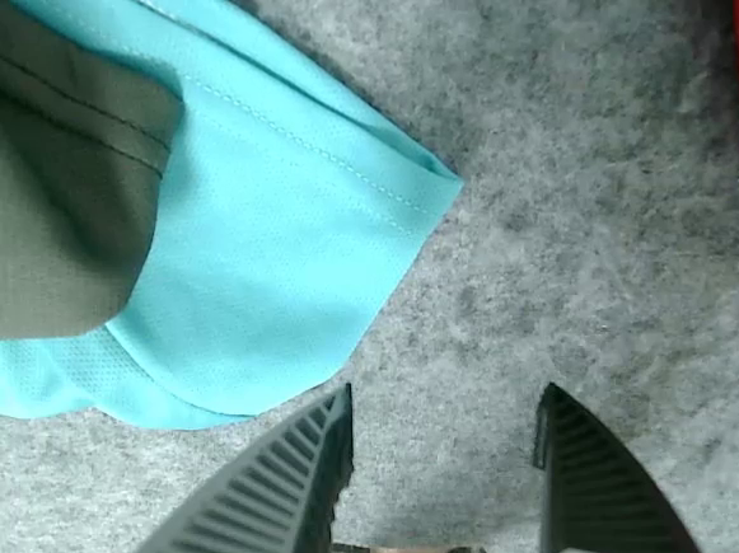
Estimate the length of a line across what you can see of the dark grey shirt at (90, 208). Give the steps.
Actual size ≈ 6.0 cm
Opposite edges: (90, 54), (90, 328)
Size in pixels = 328 − 54 = 274 px
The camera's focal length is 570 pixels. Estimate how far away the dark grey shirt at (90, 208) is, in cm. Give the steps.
Distance from the camera = focal length × actual size ÷ size in pixels = 570 × 6.0 ÷ 274 = 12.5 cm
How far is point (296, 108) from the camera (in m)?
0.14
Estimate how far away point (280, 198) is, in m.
0.15
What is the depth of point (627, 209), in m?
0.16
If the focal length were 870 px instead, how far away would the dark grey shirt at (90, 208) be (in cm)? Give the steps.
Distance from the camera = focal length × actual size ÷ size in pixels = 870 × 6.0 ÷ 274 = 19.1 cm
